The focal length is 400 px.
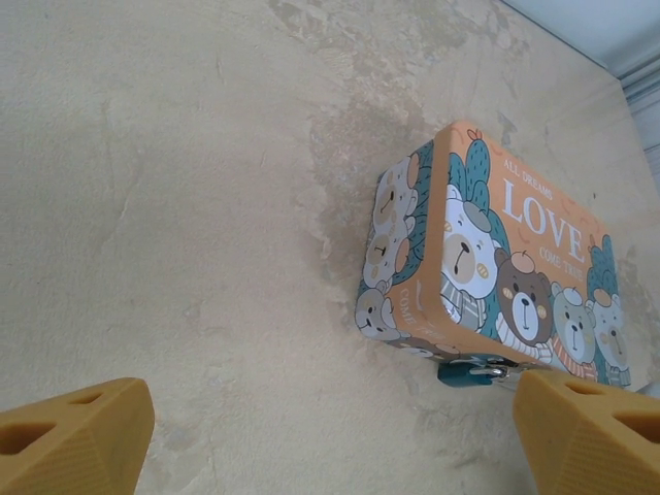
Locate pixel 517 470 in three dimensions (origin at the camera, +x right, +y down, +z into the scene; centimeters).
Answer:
(13.6, 16.0, 28.2)

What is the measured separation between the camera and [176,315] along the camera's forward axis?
0.19 meters

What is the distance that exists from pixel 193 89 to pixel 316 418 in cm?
19.9

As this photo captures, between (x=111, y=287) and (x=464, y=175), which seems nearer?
(x=111, y=287)

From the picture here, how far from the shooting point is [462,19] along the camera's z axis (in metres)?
0.44

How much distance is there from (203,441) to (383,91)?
0.917 feet

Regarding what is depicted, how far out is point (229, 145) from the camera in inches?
9.31

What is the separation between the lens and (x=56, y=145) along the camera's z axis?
0.19 m

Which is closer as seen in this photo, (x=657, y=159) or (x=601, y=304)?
(x=601, y=304)

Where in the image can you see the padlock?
(463, 373)

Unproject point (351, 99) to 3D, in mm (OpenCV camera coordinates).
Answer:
(19, -110, 304)

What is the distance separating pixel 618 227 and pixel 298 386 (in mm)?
482

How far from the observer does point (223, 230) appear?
0.718 ft

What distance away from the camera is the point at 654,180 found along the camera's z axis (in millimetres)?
617

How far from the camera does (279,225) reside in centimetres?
23.9

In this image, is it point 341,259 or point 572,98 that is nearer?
point 341,259

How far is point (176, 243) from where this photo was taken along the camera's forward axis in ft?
0.67

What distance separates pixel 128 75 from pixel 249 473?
21.4cm
